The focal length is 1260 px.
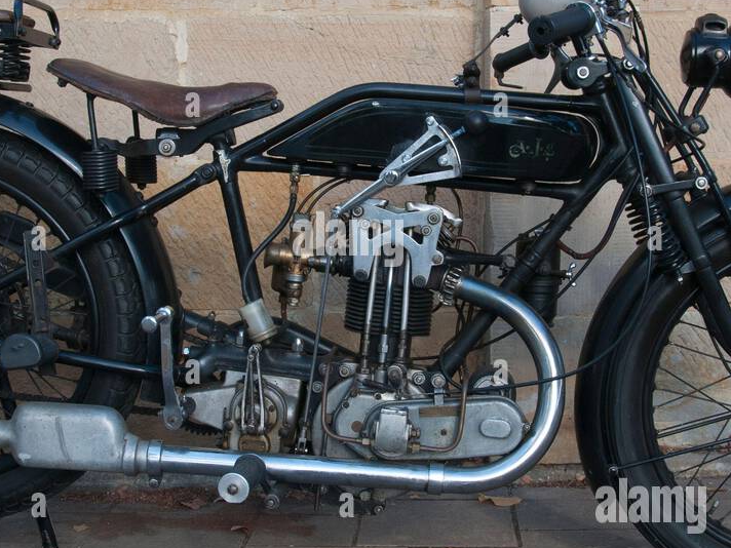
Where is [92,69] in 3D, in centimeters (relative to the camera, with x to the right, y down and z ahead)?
(-69, -52, 319)

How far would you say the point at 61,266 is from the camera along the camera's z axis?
3279 mm

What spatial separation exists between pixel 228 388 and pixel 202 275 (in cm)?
105

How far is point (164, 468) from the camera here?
3098 millimetres

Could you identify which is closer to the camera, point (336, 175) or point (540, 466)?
point (336, 175)

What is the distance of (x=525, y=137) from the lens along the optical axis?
10.2ft

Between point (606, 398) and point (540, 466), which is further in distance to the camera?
point (540, 466)

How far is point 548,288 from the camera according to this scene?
3.24m

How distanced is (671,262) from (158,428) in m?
1.90

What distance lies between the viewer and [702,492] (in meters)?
3.24

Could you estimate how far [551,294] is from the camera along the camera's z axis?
3251mm

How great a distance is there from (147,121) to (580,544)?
1.95 meters

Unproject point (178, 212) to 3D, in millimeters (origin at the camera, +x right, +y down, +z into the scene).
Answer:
(-621, -202, 4154)

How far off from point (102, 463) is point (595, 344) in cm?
128

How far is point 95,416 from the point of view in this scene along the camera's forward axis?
3.12 m

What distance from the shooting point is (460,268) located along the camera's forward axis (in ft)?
10.5

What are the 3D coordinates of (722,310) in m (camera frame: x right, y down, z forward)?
(0.88, 0.09, 3.11)

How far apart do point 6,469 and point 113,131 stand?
1.29m

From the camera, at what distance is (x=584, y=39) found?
308 cm

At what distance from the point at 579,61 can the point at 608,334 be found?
0.68 meters

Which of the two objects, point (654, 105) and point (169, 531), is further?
point (169, 531)
